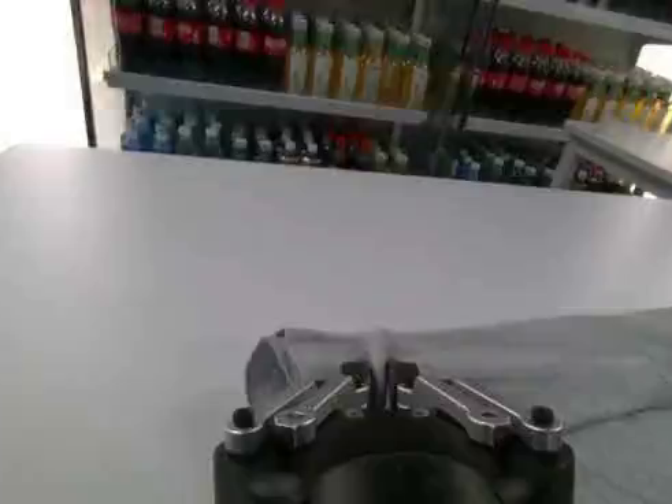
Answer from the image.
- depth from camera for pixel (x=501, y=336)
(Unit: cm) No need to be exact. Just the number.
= 35
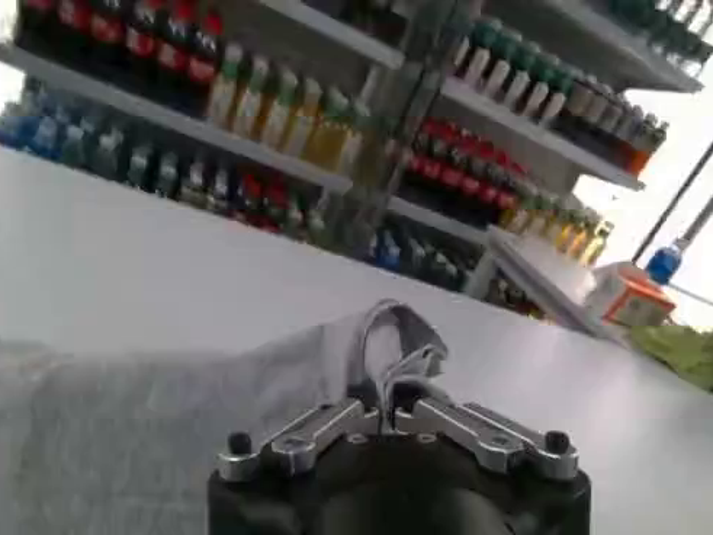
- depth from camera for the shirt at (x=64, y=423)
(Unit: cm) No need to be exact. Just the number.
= 24
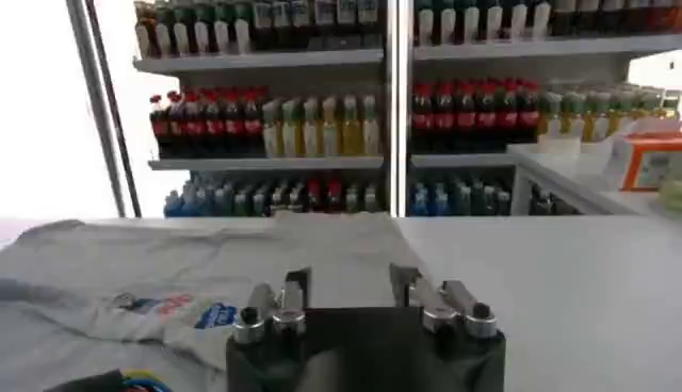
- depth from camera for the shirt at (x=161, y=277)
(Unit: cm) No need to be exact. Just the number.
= 40
